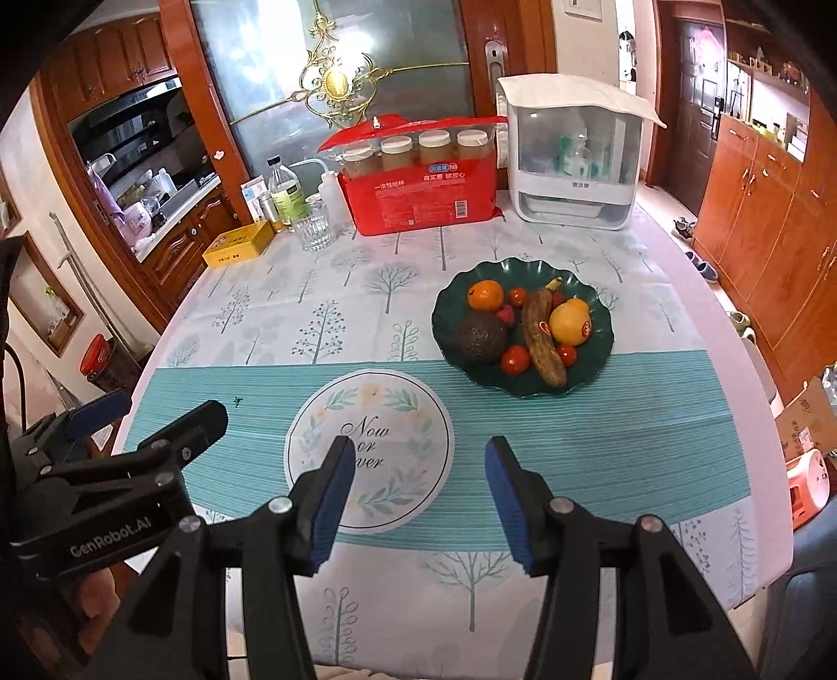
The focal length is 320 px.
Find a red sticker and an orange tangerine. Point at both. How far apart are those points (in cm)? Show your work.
Red sticker: at (586, 329), depth ≈ 35.0 cm
Orange tangerine: at (485, 295), depth ≈ 37.7 cm
Gap across the image ≈ 12.9 cm
Depth gap = 37.7 - 35.0 = 2.7 cm
Distance = √(gap across the image² + depth gap²) = √(12.9² + 2.7²) = 13.2 cm
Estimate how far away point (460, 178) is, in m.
0.505
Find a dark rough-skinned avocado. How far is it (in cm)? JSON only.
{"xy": [481, 338], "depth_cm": 35.2}
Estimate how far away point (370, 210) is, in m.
0.558
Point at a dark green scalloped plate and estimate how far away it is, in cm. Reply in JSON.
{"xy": [523, 327], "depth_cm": 37.5}
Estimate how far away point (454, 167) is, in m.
0.485
